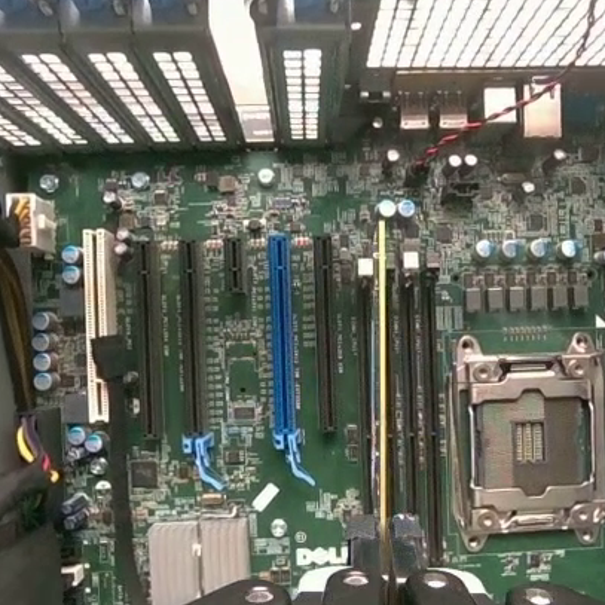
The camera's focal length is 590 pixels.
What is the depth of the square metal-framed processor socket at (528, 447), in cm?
28.2
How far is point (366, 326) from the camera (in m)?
0.279
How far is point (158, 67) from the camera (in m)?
0.189
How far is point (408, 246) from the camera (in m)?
0.275
